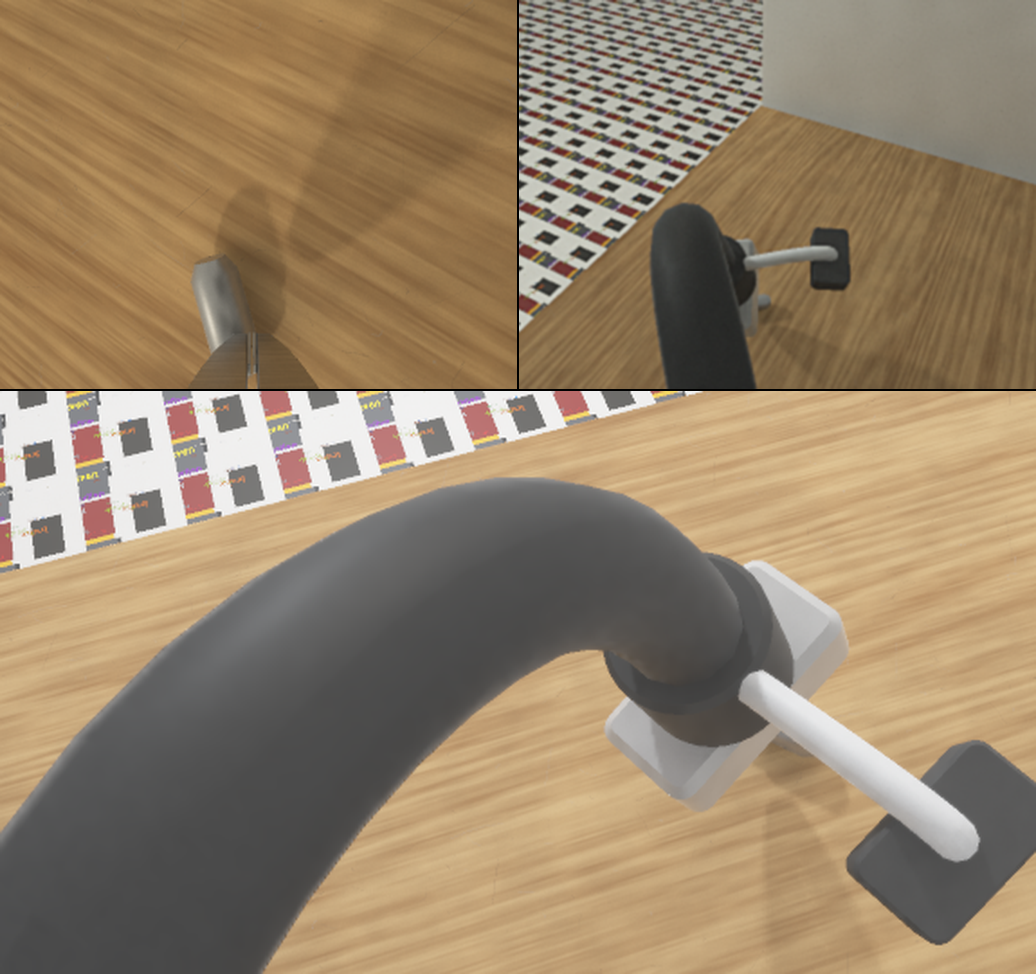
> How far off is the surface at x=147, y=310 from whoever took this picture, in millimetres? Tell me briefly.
Maybe 222 mm.
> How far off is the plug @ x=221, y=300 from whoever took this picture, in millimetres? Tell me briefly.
Maybe 183 mm.
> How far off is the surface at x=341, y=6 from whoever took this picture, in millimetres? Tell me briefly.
Maybe 167 mm.
